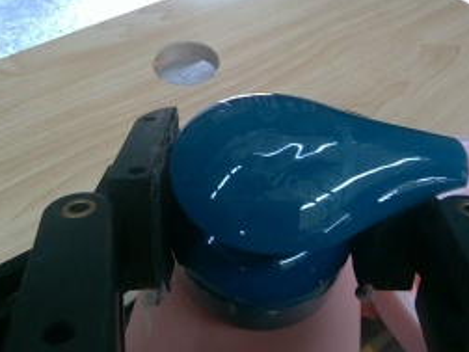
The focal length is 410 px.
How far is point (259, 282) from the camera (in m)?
0.078
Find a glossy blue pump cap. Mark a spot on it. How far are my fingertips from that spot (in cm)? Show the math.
Where the fingertips would meet: pixel (250, 155), depth: about 11.4 cm
Glossy blue pump cap: pixel (293, 170), depth: about 7.5 cm
Forward = object depth - fingertip depth = 7.5 - 11.4 = -3.9 cm
Right of the fingertips: about 0.5 cm
Down from the fingertips: about 0.0 cm
Straight-line distance = sqrt(forward^2 + right^2 + down^2) = sqrt((-3.9)^2 + 0.5^2 + 0.0^2) = 3.9 cm
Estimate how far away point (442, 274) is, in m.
0.068
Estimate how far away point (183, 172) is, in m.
0.078
